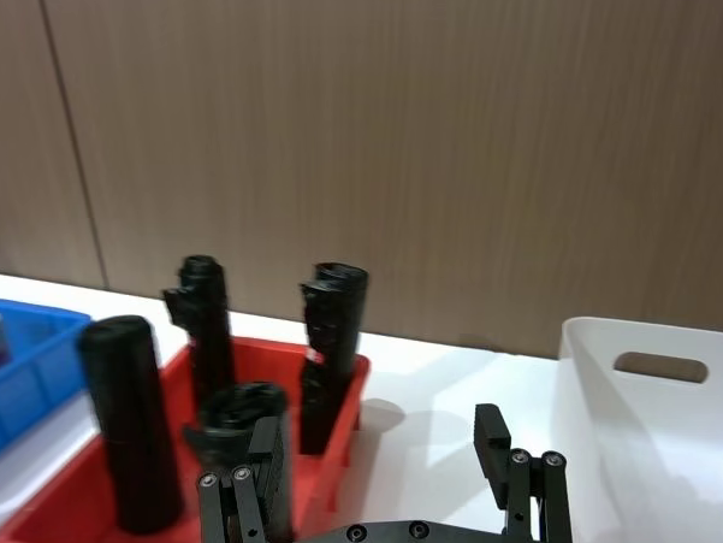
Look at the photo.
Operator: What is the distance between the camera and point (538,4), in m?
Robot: 0.433
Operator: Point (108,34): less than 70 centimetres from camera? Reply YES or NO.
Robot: YES.
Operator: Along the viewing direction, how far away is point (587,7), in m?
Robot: 0.424
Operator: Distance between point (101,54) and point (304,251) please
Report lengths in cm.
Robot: 33.6
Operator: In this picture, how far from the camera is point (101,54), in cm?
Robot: 56.8
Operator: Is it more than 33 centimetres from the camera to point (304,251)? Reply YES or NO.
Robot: YES.
